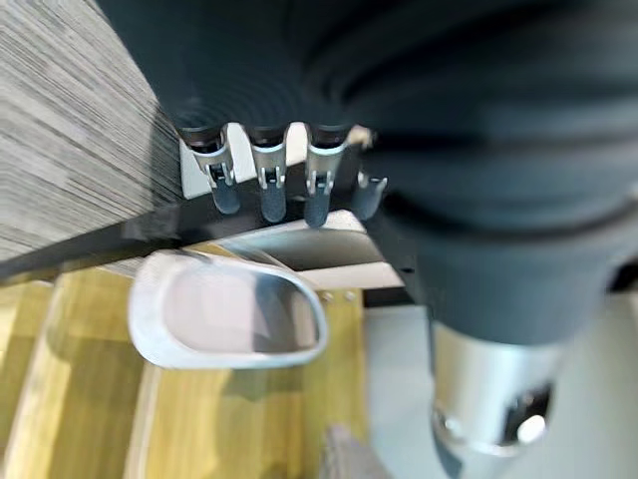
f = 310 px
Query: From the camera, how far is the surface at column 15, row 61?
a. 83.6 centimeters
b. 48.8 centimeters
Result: b
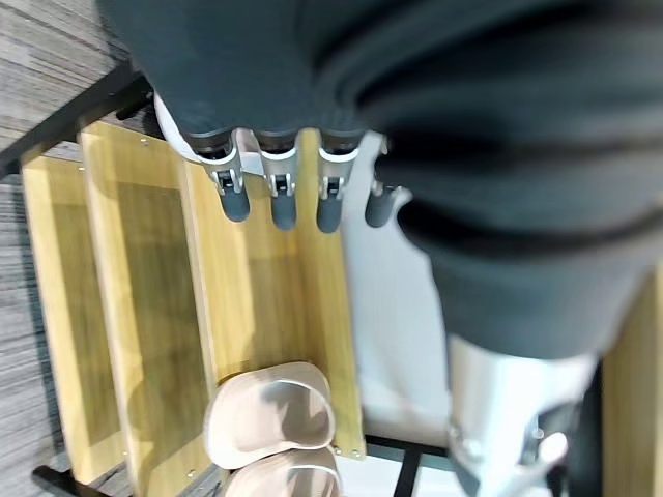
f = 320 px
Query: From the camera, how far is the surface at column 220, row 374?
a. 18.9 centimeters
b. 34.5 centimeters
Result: b
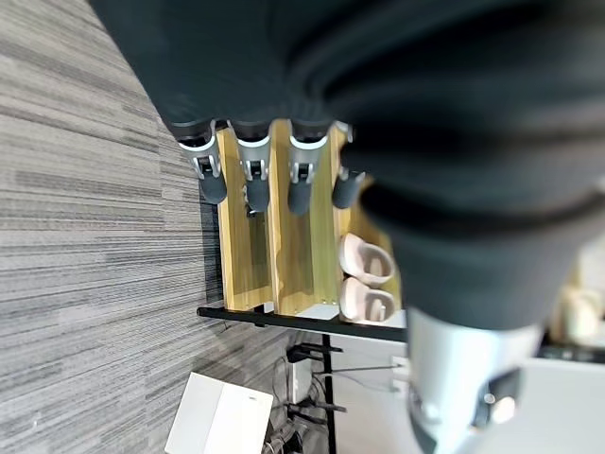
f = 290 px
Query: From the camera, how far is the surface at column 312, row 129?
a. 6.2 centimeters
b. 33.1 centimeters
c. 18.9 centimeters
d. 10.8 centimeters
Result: d
